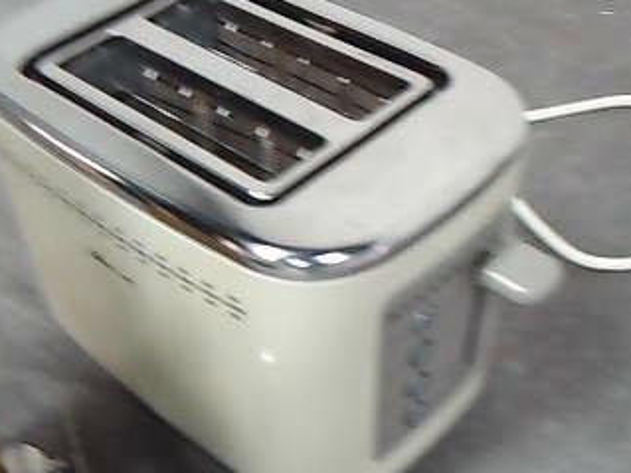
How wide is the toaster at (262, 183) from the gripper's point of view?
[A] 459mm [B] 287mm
[B] 287mm

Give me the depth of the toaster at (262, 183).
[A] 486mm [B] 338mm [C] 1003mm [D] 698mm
[B] 338mm

